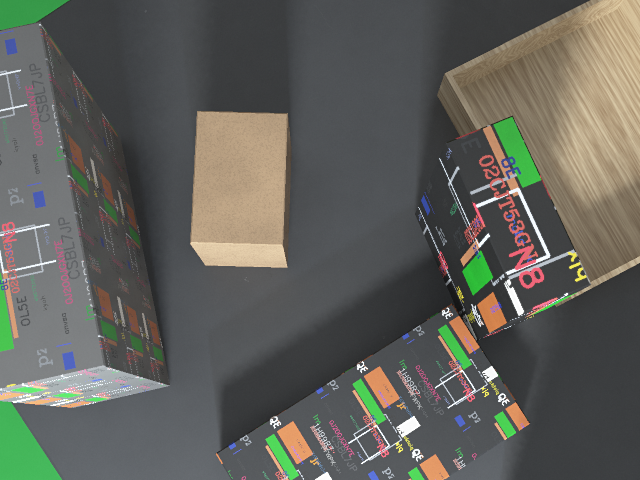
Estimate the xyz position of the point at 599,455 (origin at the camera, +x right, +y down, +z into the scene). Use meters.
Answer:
(0.183, 0.141, 0.690)

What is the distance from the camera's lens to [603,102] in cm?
73.0

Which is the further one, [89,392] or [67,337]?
[89,392]

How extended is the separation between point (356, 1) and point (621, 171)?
0.721 feet

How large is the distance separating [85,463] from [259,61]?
0.298 m

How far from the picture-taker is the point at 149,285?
2.318 feet

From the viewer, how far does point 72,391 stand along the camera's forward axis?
57.6cm

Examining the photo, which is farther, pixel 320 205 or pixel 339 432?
pixel 320 205

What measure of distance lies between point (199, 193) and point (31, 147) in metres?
0.143

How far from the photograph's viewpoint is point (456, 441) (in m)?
0.658

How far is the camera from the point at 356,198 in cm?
72.1

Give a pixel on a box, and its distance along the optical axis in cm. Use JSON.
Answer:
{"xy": [389, 415], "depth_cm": 66.0}

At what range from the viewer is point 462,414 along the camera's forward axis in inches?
26.00

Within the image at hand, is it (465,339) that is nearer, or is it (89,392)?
(89,392)

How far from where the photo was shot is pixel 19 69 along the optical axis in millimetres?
515

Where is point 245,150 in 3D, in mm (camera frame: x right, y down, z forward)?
(-45, -54, 638)

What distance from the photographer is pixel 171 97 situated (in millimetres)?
734

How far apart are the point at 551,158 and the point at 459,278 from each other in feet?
0.422
